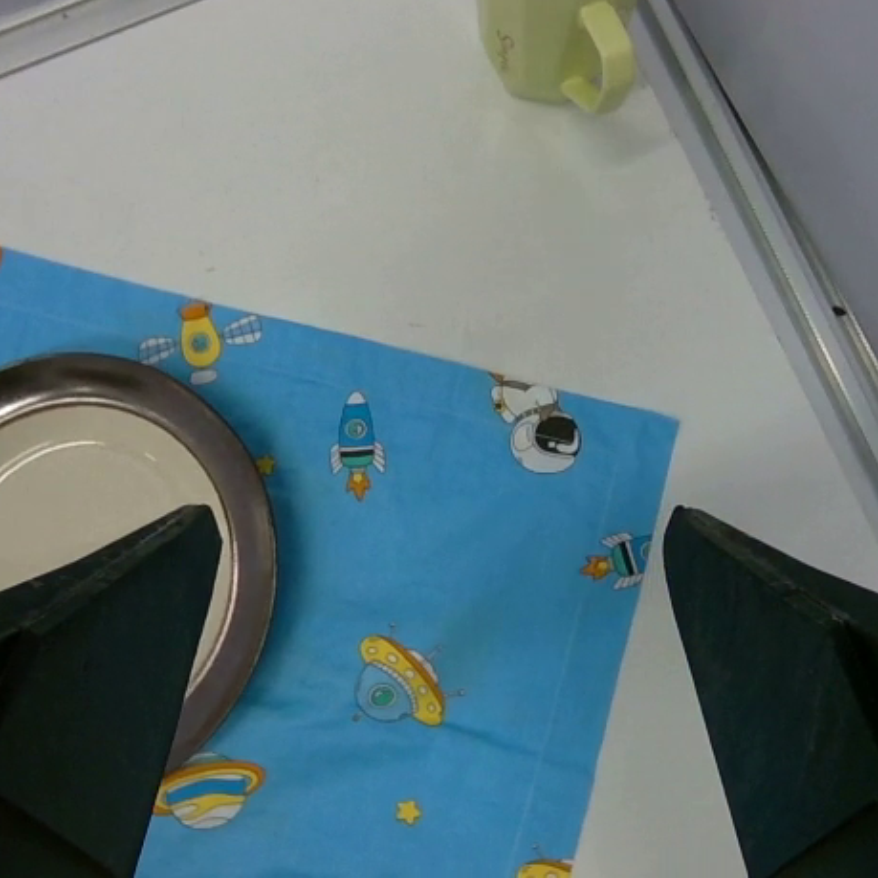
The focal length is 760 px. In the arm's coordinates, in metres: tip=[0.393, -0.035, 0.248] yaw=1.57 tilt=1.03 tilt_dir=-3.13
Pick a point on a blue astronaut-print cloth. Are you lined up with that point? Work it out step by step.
Blue astronaut-print cloth: pixel (465, 509)
Going straight down, the gripper lands at: (457, 537)
Error right in the image ≈ 0.004 m
Error up in the image ≈ 0.014 m
Image right, in the arm's axes = (cos(yaw), sin(yaw)) = (cos(1.57), sin(1.57)) = (0.001, 1.000)
Image up, in the arm's axes = (-sin(yaw), cos(yaw)) = (-1.000, 0.001)
Move = error right × image right + error up × image up = 0.004 × (0.001, 1.000) + 0.014 × (-1.000, 0.001) = (-0.014, 0.004) m
Target = tip + move = (0.393, -0.035) + (-0.014, 0.004) = (0.379, -0.031) m
Length of the move = √((-0.014)² + 0.004²) = 0.015 m
Lined up (within 0.02 m)? 0.015 < 0.02, so yes
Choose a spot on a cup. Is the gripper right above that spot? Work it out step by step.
Cup: pixel (553, 16)
Going straight down, the gripper lands at: (457, 537)
Error right in the image ≈ 0.049 m
Error up in the image ≈ 0.237 m
Image right, in the arm's axes = (cos(yaw), sin(yaw)) = (cos(1.57), sin(1.57)) = (0.001, 1.000)
Image up, in the arm's axes = (-sin(yaw), cos(yaw)) = (-1.000, 0.001)
Move = error right × image right + error up × image up = 0.049 × (0.001, 1.000) + 0.237 × (-1.000, 0.001) = (-0.237, 0.049) m
Target = tip + move = (0.393, -0.035) + (-0.237, 0.049) = (0.156, 0.014) m
Length of the move = √((-0.237)² + 0.049²) = 0.242 m
Lined up (within 0.02 m)? 0.242 ≥ 0.02, so no
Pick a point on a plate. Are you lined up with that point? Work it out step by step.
Plate: pixel (52, 456)
Going straight down, the gripper lands at: (457, 537)
Error right in the image ≈ -0.212 m
Error up in the image ≈ 0.043 m
Image right, in the arm's axes = (cos(yaw), sin(yaw)) = (cos(1.57), sin(1.57)) = (0.001, 1.000)
Image up, in the arm's axes = (-sin(yaw), cos(yaw)) = (-1.000, 0.001)
Move = error right × image right + error up × image up = -0.212 × (0.001, 1.000) + 0.043 × (-1.000, 0.001) = (-0.043, -0.212) m
Target = tip + move = (0.393, -0.035) + (-0.043, -0.212) = (0.350, -0.247) m
Length of the move = √((-0.043)² + (-0.212)²) = 0.216 m
Lined up (within 0.02 m)? 0.216 ≥ 0.02, so no
